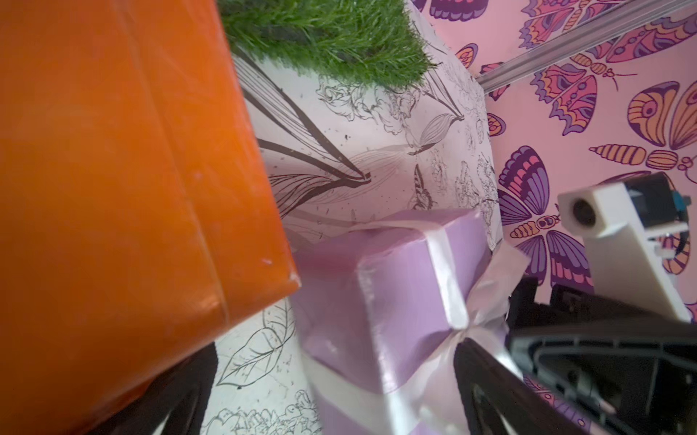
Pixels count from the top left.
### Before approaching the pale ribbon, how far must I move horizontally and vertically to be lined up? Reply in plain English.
Move 1.8 inches to the right and 1.8 inches down.

